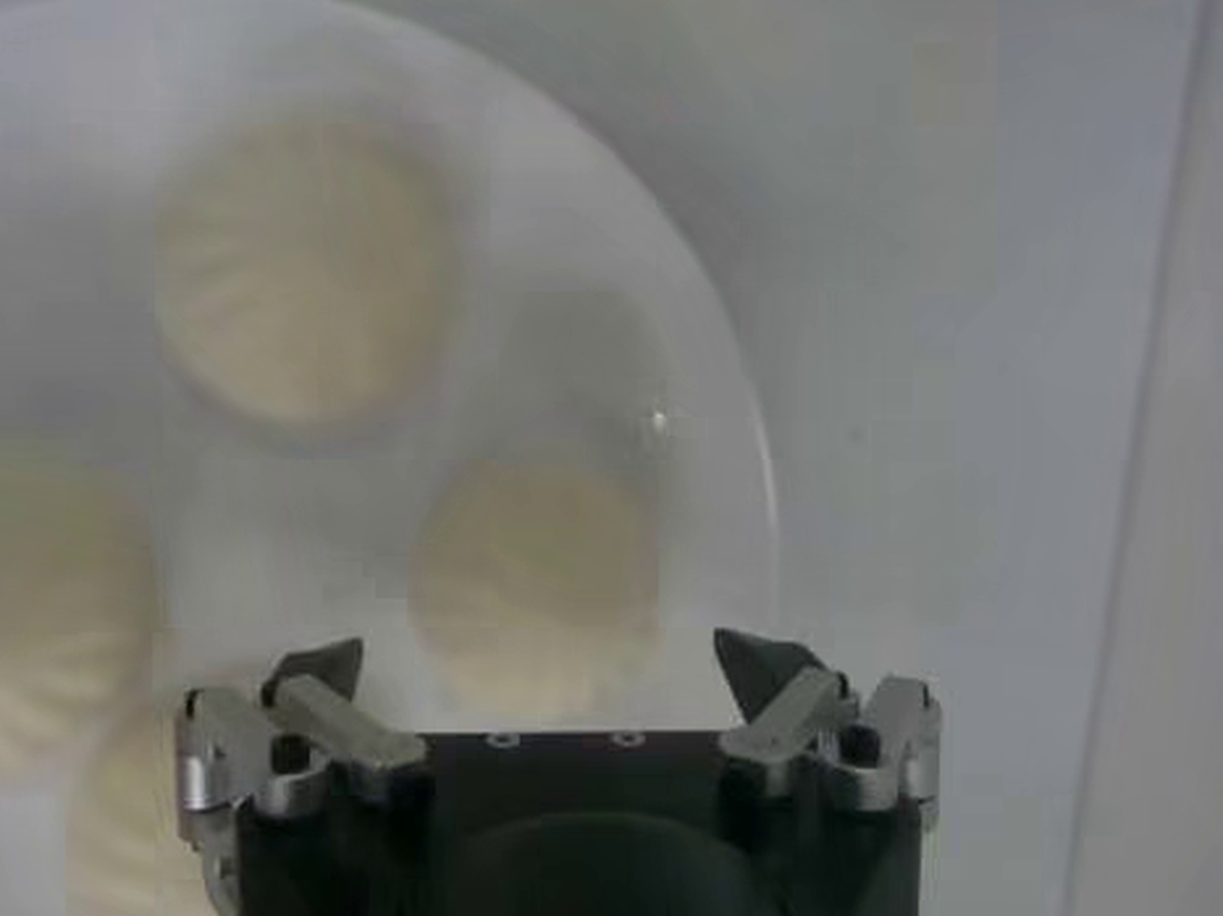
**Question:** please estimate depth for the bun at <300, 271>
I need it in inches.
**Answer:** 9.8 inches

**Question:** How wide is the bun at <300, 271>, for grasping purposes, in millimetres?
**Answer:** 84 millimetres

